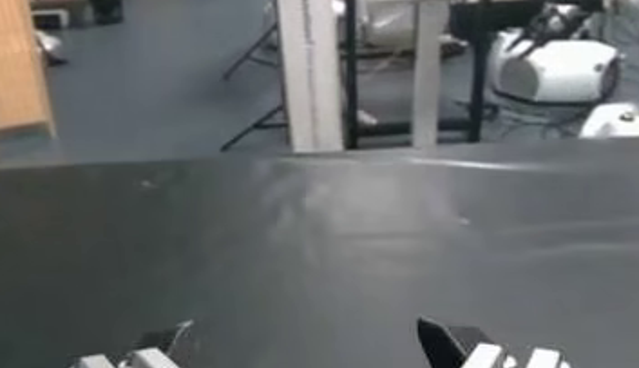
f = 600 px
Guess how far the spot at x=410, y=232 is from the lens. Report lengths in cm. 46.7 centimeters
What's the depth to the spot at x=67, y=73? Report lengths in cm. 361.1 centimeters
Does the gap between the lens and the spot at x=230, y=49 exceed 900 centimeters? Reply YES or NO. NO
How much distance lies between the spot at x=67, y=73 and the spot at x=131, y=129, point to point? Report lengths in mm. 1169 millimeters
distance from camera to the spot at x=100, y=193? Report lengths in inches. 21.3 inches
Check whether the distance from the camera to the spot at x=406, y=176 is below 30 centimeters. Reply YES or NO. NO
